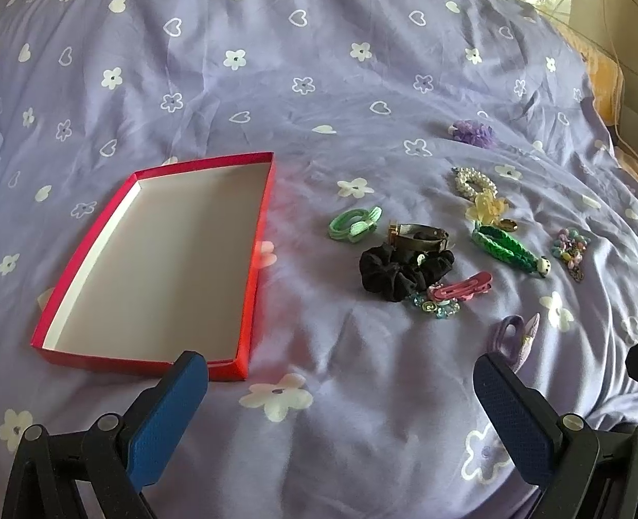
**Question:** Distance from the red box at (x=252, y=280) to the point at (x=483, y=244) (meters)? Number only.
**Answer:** 0.221

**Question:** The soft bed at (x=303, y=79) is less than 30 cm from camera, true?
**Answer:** no

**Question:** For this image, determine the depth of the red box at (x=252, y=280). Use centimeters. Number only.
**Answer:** 24.2

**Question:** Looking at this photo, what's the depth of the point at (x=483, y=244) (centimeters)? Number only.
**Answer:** 28.5

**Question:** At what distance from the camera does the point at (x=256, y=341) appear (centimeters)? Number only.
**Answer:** 22.0

